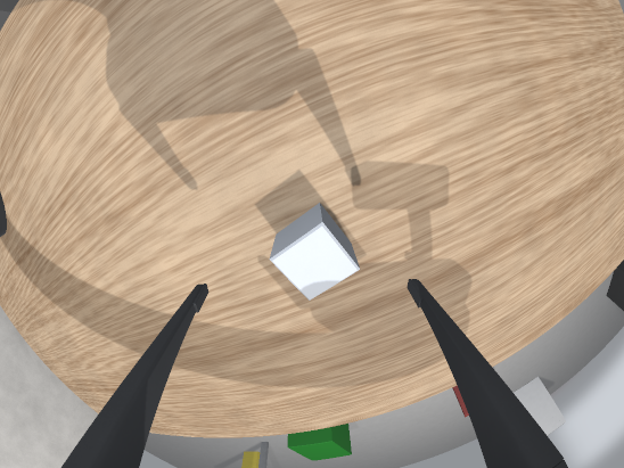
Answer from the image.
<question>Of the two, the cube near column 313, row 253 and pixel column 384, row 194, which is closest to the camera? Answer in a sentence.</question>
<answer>The cube near column 313, row 253 is closest.</answer>
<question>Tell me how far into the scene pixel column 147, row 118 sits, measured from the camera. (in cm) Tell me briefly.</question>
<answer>13.9 cm or so.</answer>
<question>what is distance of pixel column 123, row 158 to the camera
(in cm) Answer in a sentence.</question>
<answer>I'd say 14.9 cm.</answer>
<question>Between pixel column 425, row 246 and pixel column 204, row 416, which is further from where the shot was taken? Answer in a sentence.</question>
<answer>It would be pixel column 204, row 416.</answer>
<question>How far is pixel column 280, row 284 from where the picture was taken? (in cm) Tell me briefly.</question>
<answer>Roughly 19.2 cm from the viewpoint.</answer>
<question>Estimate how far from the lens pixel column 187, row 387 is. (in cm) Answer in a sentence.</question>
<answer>Pixel column 187, row 387 sits about 26.0 cm away.</answer>
